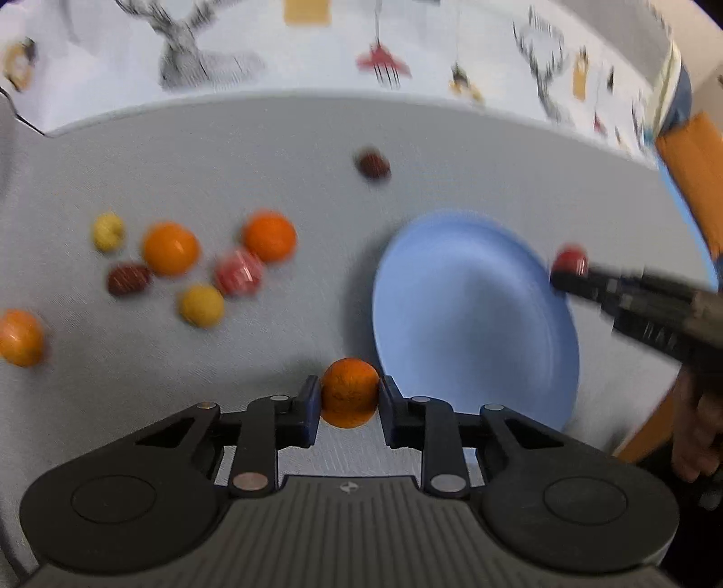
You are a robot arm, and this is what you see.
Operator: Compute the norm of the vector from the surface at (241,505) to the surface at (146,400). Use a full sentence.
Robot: The actual distance between the surface at (241,505) and the surface at (146,400) is close to 16.1 centimeters.
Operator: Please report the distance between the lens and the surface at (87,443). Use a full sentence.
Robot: The depth of the surface at (87,443) is 14.7 centimeters.
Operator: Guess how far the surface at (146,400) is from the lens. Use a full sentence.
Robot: The distance between the lens and the surface at (146,400) is 17.2 centimeters.
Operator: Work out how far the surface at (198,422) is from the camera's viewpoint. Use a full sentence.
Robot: From the look of it, the surface at (198,422) is 8.2 centimeters from the camera.
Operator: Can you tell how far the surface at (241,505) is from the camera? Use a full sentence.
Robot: Looking through the camera, the surface at (241,505) is about 5.2 centimeters away.
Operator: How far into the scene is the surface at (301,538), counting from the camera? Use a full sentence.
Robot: The surface at (301,538) lies at roughly 4.5 centimeters from the camera.
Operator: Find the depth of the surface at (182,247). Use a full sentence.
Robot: From the viewpoint of this photo, the surface at (182,247) is 18.9 centimeters away.
